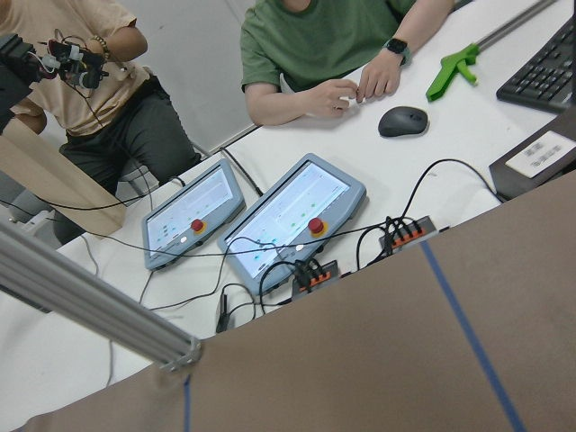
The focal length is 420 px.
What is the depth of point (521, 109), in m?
0.74
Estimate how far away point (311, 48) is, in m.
1.18
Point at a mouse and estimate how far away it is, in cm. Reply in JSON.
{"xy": [402, 121], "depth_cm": 84.6}
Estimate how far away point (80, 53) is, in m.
0.96
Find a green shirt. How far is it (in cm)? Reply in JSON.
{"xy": [312, 45], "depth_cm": 117.6}
